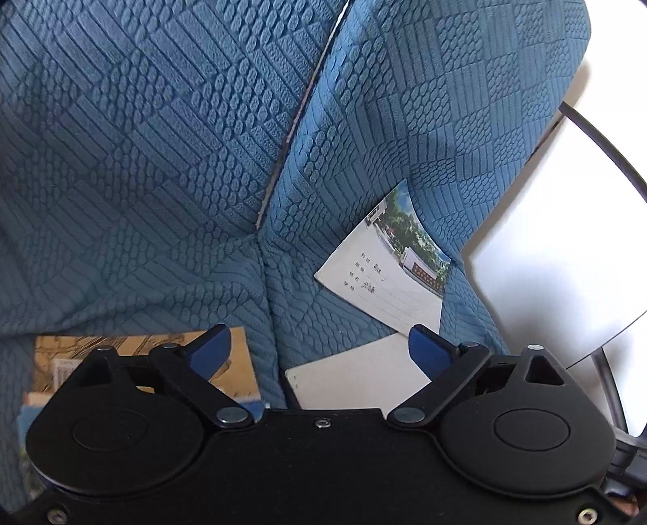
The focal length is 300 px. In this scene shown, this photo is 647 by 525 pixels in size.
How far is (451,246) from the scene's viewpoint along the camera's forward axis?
47.7 cm

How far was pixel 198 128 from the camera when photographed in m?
0.235

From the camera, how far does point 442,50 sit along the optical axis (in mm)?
224

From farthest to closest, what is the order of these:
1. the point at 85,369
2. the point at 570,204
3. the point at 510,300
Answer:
1. the point at 510,300
2. the point at 570,204
3. the point at 85,369

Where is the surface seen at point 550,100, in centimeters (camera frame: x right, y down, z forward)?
(33.3, -22.3, 29.9)

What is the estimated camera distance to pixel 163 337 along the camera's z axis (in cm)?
21.5

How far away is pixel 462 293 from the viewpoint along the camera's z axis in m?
0.438

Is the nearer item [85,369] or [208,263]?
[85,369]

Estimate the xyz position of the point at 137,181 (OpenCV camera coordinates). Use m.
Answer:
(-0.177, -0.071, 0.250)

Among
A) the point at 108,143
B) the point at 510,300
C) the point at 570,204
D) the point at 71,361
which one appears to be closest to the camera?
the point at 71,361

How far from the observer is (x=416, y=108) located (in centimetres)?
26.9

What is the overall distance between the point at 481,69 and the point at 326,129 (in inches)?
7.52

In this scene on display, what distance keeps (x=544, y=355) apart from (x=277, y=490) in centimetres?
8.6

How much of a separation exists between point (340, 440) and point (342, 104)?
252 mm

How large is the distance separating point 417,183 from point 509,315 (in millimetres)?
344

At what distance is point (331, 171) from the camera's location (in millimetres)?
295

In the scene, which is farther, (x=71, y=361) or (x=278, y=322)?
(x=278, y=322)

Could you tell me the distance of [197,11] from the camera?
6.33 inches

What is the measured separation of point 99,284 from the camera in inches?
8.44

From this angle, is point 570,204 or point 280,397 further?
point 570,204

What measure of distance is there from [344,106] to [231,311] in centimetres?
20.8

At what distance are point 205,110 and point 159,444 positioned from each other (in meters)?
0.251

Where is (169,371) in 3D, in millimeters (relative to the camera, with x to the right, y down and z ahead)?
(-43, 34, 75)
